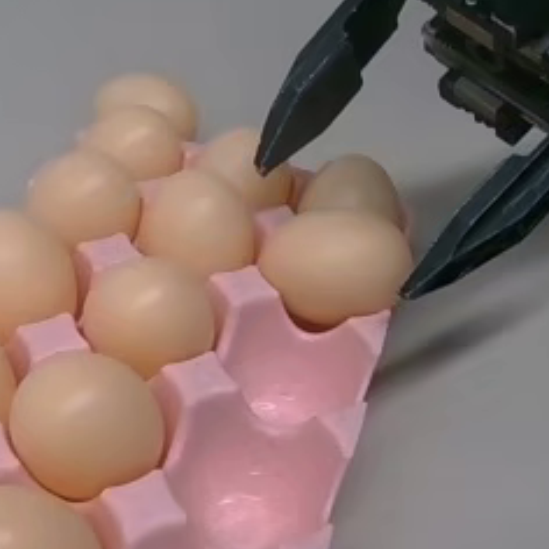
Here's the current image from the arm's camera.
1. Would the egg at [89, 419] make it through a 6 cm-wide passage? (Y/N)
Y.
